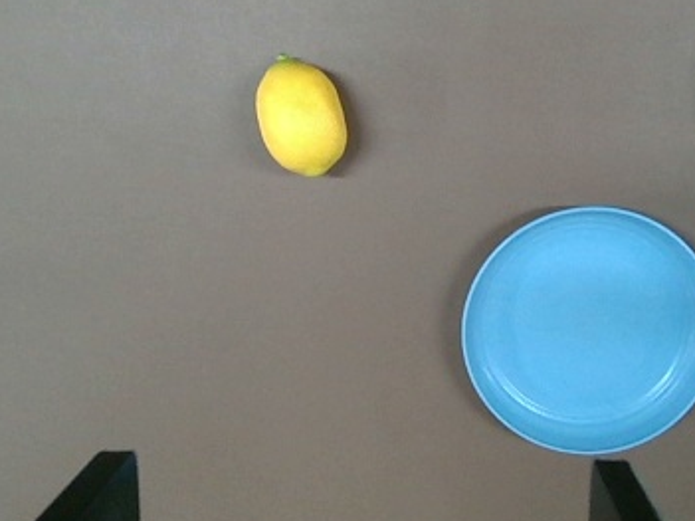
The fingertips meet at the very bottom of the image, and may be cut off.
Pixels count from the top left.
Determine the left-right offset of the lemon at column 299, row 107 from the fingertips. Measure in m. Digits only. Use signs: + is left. 0.072
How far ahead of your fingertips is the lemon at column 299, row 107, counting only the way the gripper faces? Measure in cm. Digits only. 39.4
